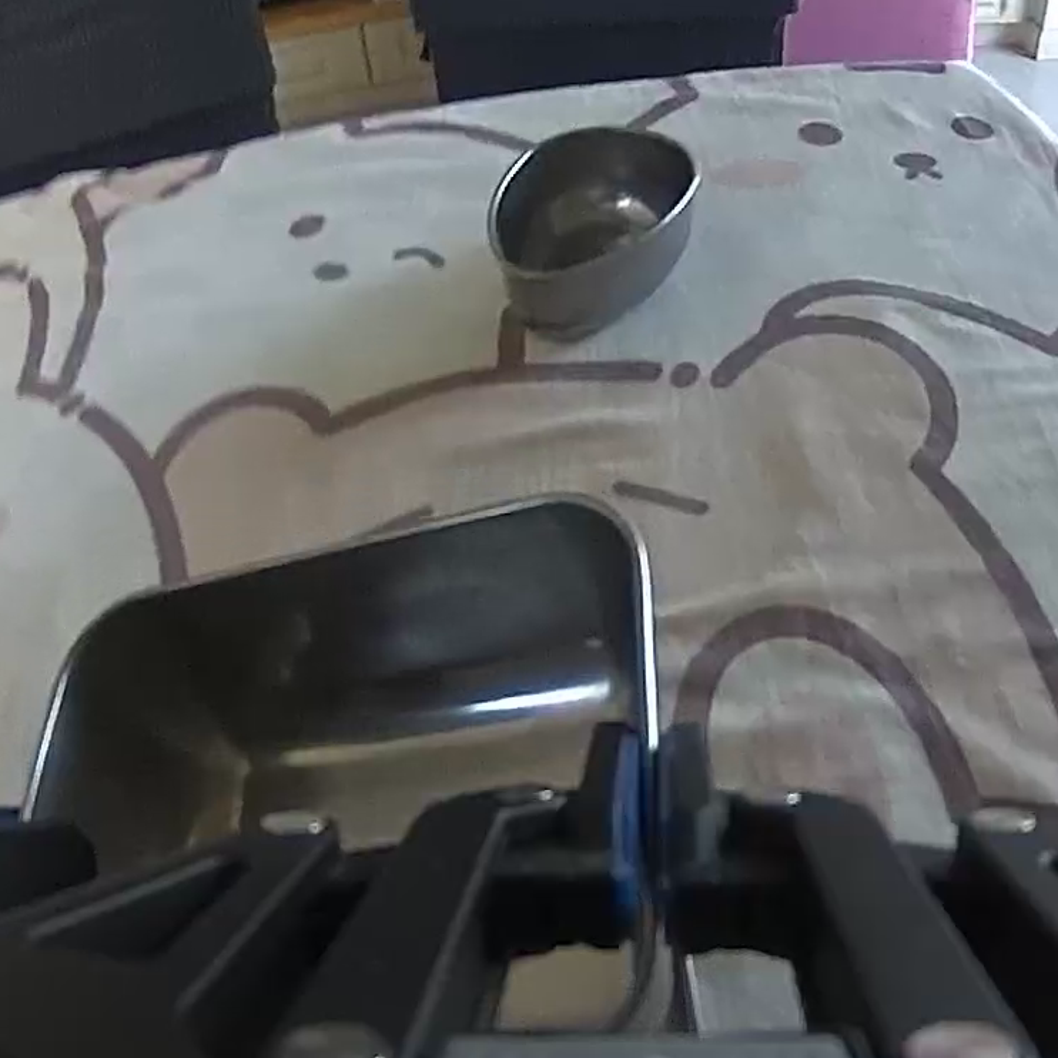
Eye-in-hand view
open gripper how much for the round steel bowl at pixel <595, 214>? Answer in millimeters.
about 98 millimeters

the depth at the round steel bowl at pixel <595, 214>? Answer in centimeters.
about 48.5 centimeters

